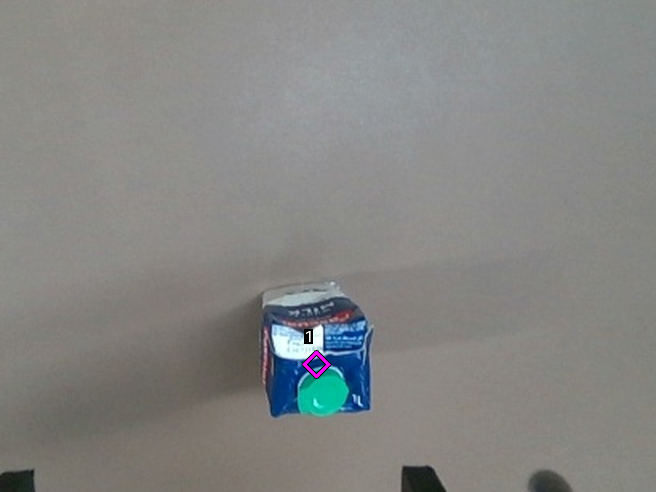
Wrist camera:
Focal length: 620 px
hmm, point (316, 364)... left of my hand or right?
right
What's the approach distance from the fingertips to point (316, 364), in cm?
25 cm
